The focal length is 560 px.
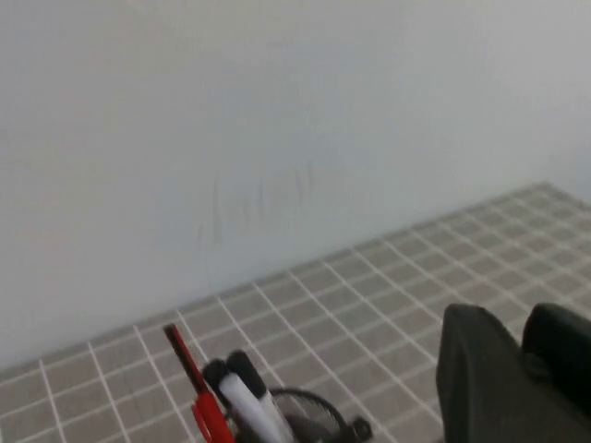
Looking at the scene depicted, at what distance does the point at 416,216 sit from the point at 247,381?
471mm

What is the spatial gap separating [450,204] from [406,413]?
0.370 meters

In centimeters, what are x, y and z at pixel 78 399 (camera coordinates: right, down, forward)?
(-20.3, 16.3, 54.1)

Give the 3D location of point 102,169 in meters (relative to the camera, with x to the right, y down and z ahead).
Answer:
(-0.174, -0.056, 0.524)

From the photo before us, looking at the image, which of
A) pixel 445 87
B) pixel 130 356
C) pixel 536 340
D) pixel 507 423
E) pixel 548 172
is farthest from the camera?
pixel 548 172

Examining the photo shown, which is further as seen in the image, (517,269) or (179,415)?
(517,269)

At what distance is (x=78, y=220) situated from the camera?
53.9 centimetres

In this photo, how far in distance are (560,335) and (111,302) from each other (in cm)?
56.2

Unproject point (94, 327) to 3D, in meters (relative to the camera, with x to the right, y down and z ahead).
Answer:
(-0.211, 0.106, 0.609)

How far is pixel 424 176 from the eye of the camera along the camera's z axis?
2.416ft

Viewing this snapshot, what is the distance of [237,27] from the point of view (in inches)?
20.30

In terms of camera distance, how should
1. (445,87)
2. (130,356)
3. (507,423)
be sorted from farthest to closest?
(445,87)
(130,356)
(507,423)

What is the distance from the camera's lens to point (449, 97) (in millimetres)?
685

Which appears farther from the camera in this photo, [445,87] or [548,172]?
[548,172]

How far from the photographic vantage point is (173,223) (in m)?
0.591

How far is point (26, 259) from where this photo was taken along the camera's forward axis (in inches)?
21.03

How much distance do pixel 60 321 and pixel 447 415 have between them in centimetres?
55.0

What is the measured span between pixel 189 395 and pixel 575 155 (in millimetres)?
688

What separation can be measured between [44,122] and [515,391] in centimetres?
48.1

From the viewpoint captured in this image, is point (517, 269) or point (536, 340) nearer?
point (536, 340)

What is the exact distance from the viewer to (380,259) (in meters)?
0.712

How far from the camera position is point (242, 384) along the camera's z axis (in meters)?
0.357

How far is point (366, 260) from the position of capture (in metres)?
0.711
